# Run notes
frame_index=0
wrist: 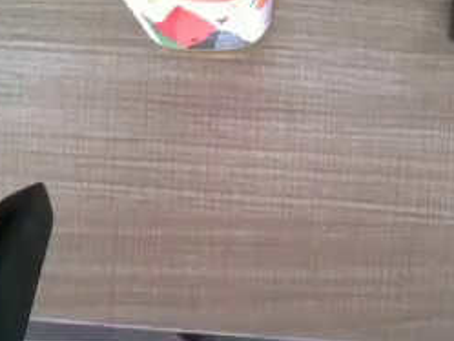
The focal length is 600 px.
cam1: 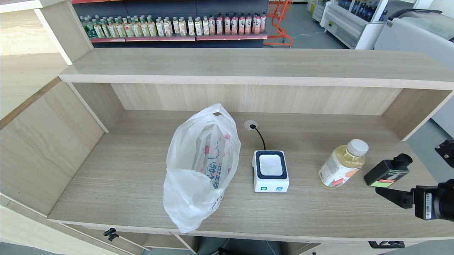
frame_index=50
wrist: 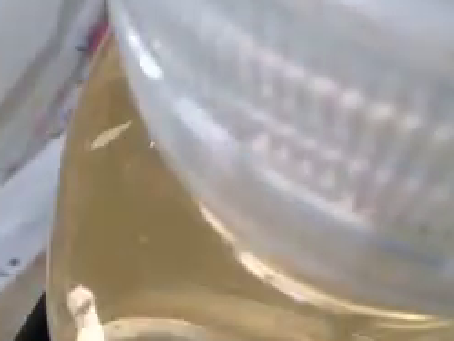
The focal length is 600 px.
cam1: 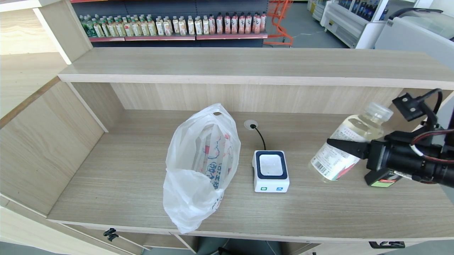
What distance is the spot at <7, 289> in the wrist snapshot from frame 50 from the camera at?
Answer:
It's 42.6 cm away.
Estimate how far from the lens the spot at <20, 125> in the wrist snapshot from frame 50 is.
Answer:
I'd estimate 49.1 cm.
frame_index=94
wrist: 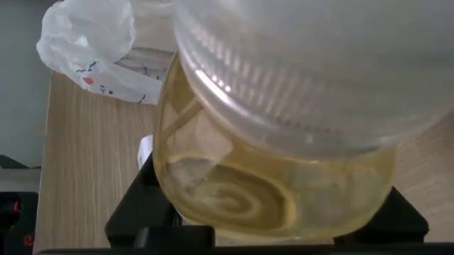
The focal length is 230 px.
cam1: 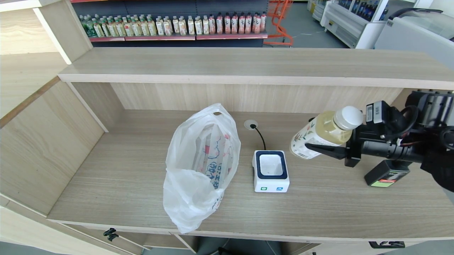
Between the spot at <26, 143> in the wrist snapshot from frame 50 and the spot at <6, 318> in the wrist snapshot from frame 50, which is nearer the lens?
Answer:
The spot at <6, 318> in the wrist snapshot from frame 50 is the nearer one.
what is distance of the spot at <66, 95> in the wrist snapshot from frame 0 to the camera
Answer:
That's 30.7 cm.
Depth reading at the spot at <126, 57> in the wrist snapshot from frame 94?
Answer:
35.3 cm from the camera.
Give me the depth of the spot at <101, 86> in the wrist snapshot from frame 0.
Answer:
Its depth is about 30.6 cm.
